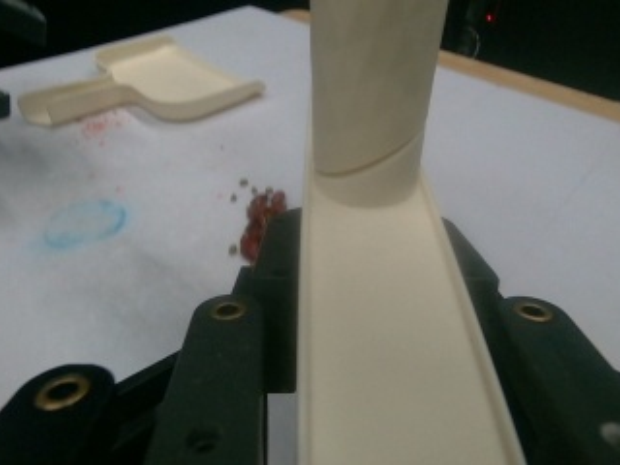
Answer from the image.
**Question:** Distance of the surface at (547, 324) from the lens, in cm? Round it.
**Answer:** 7 centimeters

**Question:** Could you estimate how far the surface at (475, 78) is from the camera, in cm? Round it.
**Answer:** 44 centimeters

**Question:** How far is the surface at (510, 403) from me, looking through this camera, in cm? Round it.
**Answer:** 6 centimeters

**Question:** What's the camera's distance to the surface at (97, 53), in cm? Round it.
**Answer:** 44 centimeters

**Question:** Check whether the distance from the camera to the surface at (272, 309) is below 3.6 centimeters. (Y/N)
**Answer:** N

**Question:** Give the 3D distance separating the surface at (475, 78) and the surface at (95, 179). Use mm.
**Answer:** 376 millimeters

